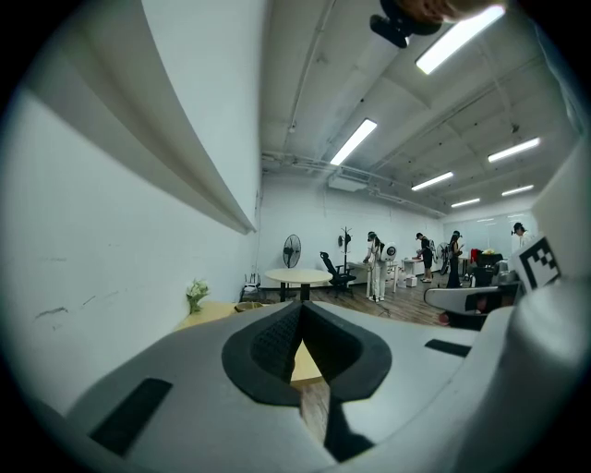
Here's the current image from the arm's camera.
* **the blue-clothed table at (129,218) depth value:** No blue-clothed table in this image.
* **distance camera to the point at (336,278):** 308cm.
